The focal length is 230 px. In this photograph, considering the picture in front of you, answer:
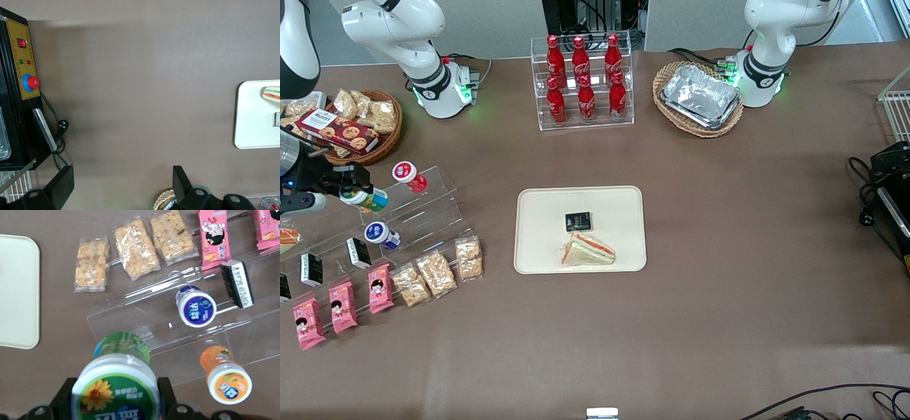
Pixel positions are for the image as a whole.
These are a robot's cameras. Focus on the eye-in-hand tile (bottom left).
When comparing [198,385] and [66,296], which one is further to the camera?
[198,385]

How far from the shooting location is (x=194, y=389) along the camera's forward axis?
0.576 meters

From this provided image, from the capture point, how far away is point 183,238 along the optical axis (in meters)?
0.436

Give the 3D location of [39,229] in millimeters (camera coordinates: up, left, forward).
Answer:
(188, 222, 498)

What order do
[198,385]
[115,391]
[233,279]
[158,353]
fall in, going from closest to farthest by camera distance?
[115,391], [233,279], [158,353], [198,385]

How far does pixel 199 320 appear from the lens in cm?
35.7

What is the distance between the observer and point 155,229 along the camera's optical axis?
45.4 centimetres

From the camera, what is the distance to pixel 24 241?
0.502 m

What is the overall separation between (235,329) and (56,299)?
0.388 metres

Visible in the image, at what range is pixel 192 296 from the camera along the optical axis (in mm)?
347

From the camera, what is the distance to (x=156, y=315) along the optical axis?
1.750 feet

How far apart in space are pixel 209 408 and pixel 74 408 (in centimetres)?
53.0

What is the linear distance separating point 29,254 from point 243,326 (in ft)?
1.530

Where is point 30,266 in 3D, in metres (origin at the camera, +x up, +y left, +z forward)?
(0.110, 0.252, 0.517)

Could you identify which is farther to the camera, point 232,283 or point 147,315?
point 147,315

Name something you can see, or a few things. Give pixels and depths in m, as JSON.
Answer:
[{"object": "white lid", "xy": [115, 400], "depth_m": 0.135}]

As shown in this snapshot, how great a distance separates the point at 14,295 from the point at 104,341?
429 mm

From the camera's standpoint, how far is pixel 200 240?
0.470m
